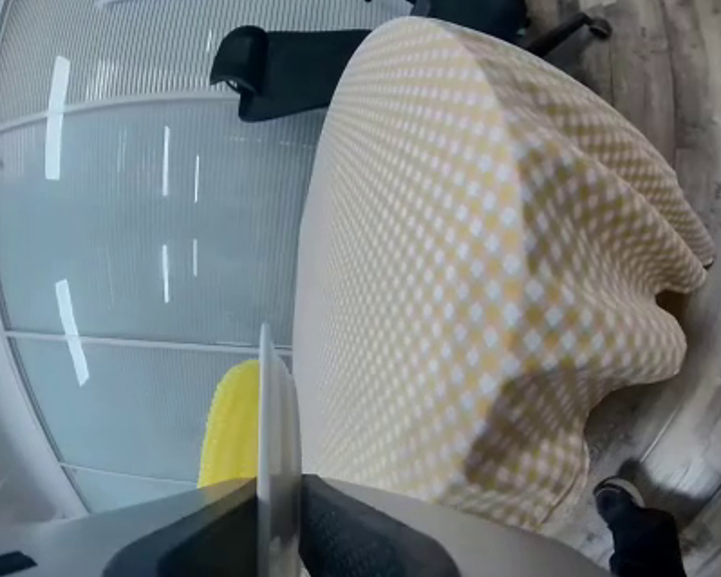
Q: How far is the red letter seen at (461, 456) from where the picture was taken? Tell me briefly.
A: I can't tell, because I don't see any red letter.
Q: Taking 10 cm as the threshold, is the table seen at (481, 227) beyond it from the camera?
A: yes
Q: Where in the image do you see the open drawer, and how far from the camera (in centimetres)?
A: I don't see any open drawer in this image.
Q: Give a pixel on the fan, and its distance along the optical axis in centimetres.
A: I can't find the fan in this picture.
